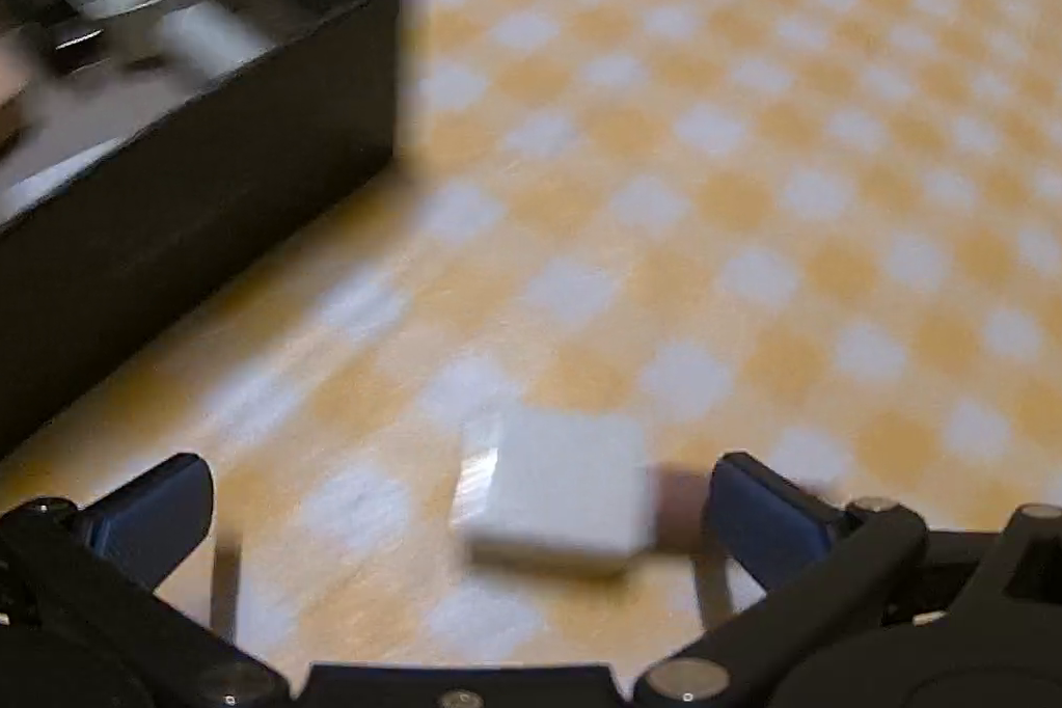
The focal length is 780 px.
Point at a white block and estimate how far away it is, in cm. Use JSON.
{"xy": [551, 491], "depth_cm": 15.7}
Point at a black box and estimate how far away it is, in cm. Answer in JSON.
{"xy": [49, 299], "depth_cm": 15.9}
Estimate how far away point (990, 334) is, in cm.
19.4
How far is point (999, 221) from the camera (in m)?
0.22
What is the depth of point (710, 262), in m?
0.21
